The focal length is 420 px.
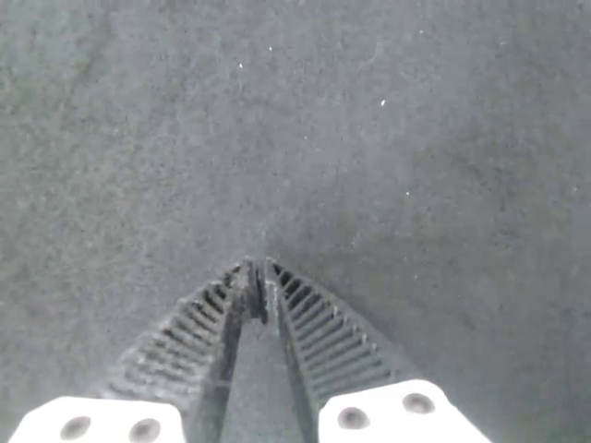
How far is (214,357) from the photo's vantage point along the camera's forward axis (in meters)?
0.088

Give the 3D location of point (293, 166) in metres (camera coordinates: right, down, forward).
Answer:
(0.001, -0.016, 0.139)

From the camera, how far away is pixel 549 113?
0.141 metres

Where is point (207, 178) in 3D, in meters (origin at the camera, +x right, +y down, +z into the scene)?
(-0.028, -0.012, 0.139)

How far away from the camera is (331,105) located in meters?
0.140

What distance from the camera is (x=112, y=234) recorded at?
0.138 metres

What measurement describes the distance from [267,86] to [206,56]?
2.2 cm

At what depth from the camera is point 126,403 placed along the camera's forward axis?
0.075m

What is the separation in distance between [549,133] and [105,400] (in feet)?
0.489

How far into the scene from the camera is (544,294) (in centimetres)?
13.9

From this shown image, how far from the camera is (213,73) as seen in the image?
0.458ft

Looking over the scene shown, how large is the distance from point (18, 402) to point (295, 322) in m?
0.105

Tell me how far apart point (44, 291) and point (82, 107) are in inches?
2.42

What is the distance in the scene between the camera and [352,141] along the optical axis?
140 mm

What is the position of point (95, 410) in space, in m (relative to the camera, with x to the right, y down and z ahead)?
(-0.034, 0.034, 0.073)

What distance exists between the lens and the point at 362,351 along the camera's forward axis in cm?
8.9

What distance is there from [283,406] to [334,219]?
2.49 inches

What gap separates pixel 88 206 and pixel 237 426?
8.7cm
